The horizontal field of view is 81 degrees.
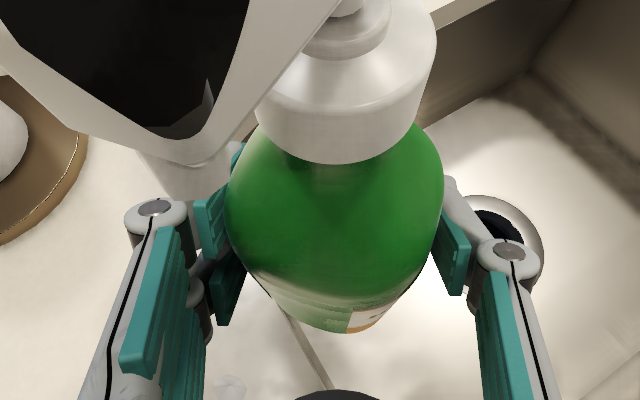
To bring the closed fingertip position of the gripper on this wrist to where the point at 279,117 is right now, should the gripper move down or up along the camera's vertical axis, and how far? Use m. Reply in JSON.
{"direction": "up", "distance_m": 0.018}

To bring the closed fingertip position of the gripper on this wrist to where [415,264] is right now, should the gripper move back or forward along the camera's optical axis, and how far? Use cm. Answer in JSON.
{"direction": "back", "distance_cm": 3.9}

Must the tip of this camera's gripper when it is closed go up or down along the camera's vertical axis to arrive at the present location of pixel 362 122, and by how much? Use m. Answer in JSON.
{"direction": "up", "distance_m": 0.017}

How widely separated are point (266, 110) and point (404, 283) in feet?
0.20

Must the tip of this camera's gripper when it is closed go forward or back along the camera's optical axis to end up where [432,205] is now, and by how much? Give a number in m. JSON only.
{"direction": "back", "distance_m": 0.037}

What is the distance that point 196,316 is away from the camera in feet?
0.33

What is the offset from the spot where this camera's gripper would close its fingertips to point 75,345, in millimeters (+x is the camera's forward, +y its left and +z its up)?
(90, 152, -82)

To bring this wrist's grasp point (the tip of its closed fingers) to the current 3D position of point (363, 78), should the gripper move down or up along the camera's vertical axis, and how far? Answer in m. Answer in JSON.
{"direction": "up", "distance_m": 0.023}

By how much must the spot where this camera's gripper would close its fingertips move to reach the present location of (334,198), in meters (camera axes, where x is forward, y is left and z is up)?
(-0.055, 0.002, 0.006)

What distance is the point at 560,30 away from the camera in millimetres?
489

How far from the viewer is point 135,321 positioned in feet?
0.20

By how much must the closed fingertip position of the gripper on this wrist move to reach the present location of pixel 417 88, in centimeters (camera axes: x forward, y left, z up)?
(-7.8, -0.9, 2.2)

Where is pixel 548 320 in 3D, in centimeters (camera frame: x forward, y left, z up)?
(41.4, -25.4, -13.4)

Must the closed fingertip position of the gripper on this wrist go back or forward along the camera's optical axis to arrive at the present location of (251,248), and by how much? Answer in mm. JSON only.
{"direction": "back", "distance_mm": 38}

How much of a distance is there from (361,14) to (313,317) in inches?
4.44

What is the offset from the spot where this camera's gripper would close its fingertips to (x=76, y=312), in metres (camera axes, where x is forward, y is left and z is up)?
(0.098, 0.156, -0.064)

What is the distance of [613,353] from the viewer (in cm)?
39.8

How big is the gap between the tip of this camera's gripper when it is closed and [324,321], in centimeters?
4.1

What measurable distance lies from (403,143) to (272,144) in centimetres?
2.9

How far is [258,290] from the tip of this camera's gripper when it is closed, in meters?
0.12
